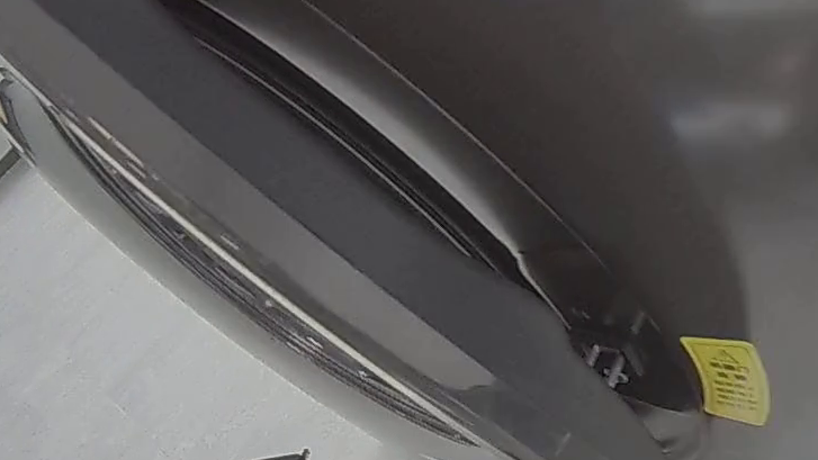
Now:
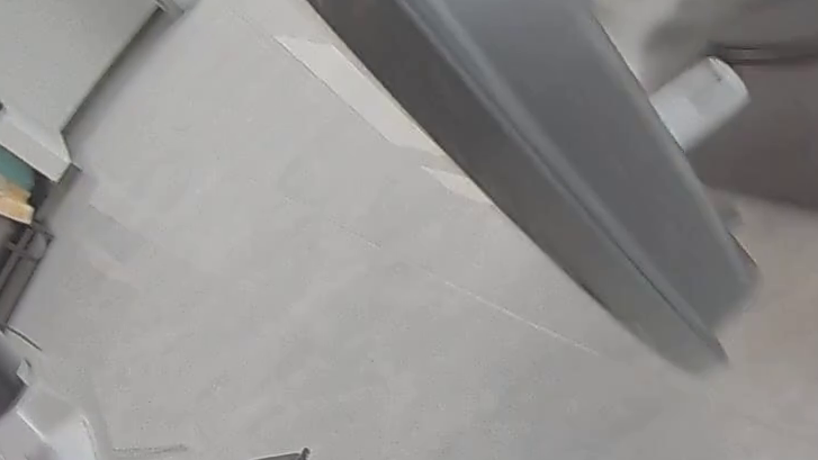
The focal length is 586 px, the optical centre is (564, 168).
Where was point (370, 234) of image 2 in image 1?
out of view
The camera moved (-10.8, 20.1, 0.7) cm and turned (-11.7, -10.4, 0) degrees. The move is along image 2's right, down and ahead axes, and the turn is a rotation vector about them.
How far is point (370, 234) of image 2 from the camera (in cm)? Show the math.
Same point in image 1: out of view, so can't triangulate
Estimated depth ≈ 94.2 cm
